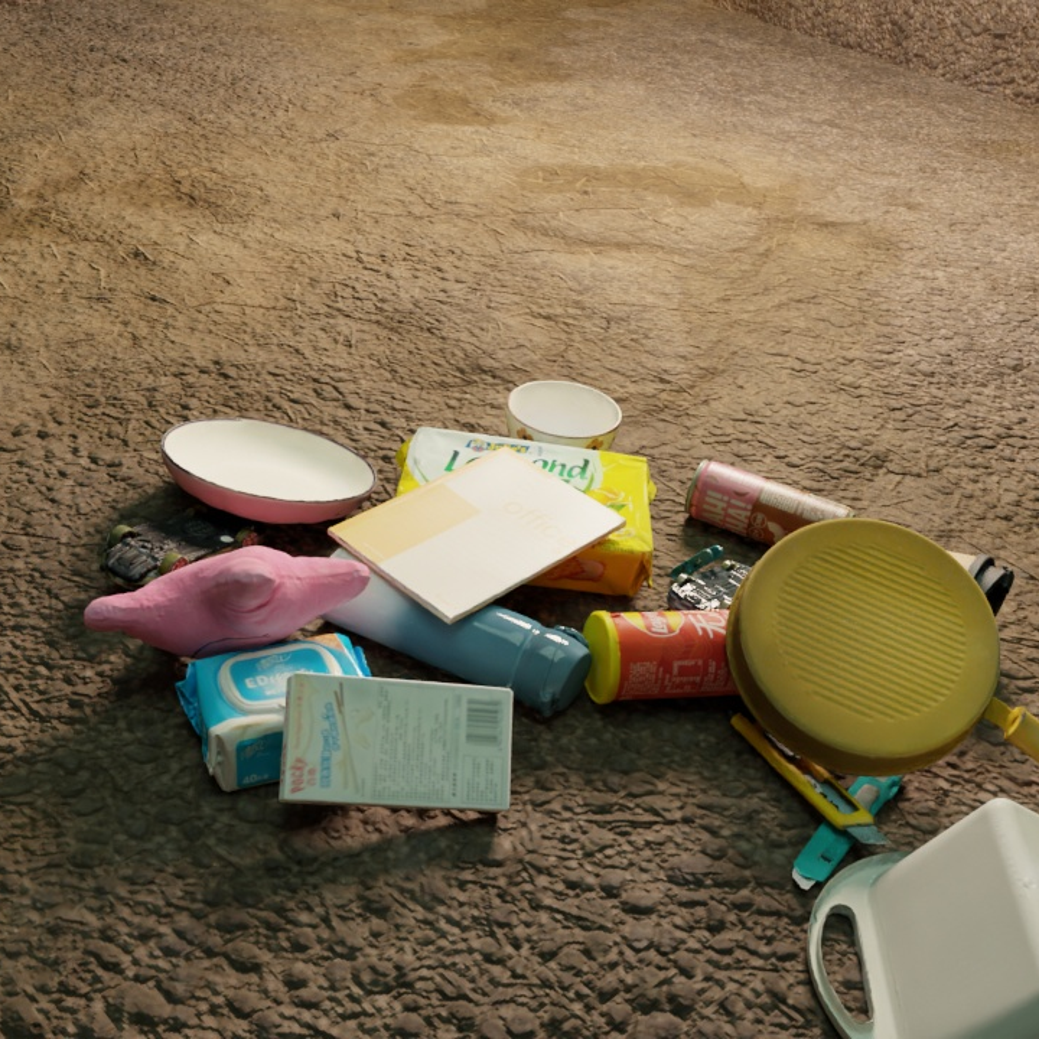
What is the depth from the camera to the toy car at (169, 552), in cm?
109.8
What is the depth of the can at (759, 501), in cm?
122.6
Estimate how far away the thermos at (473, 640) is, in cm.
103.1
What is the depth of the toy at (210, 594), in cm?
98.0
